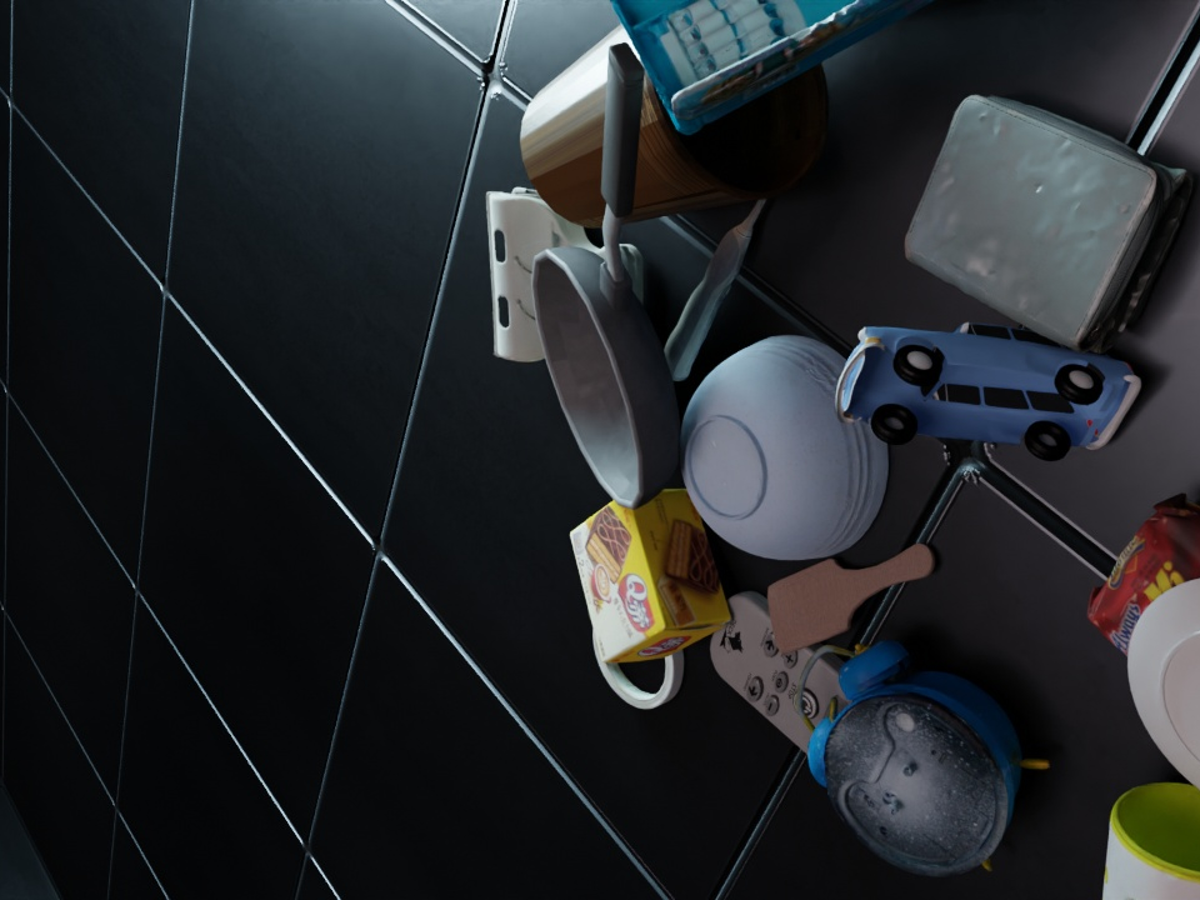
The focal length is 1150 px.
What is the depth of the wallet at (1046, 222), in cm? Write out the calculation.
Opposite edges: (932, 167), (1159, 269)
Real size ≈ 12.9 cm
Size in pixels = √((1159 - 932)² + (269 - 167)²) = 249 px
Distance = focal length · real size / size in pixels = 1150 · 12.9 / 249 = 59.6 cm
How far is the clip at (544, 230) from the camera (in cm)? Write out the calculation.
Opposite edges: (527, 188), (527, 363)
Real size ≈ 12.9 cm
Size in pixels = 363 - 188 = 175 px
Distance = focal length · real size / size in pixels = 1150 · 12.9 / 175 = 84.8 cm
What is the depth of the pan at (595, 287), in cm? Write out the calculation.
Opposite edges: (609, 49), (656, 493)
Real size ≈ 26.6 cm
Size in pixels = √((656 - 609)² + (493 - 49)²) = 446 px
Distance = focal length · real size / size in pixels = 1150 · 26.6 / 446 = 68.6 cm
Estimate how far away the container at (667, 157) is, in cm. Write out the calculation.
Opposite edges: (519, 142), (828, 91)
Real size ≈ 19.4 cm
Size in pixels = √((828 - 519)² + (142 - 91)²) = 313 px
Distance = focal length · real size / size in pixels = 1150 · 19.4 / 313 = 71.3 cm
